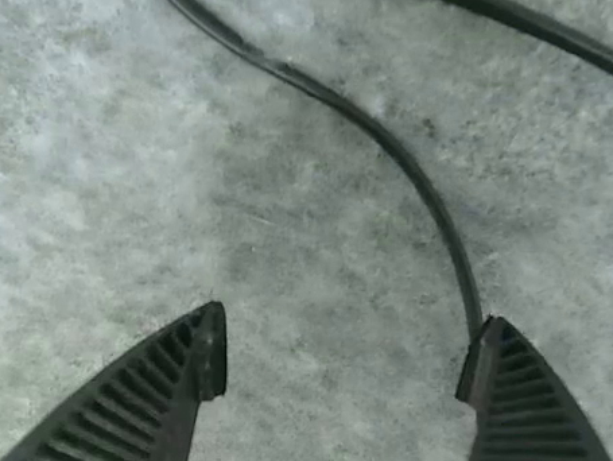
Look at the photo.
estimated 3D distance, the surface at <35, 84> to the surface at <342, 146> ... 7 centimetres
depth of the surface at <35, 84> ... 13 centimetres
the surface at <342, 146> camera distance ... 14 centimetres
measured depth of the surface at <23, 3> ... 13 centimetres
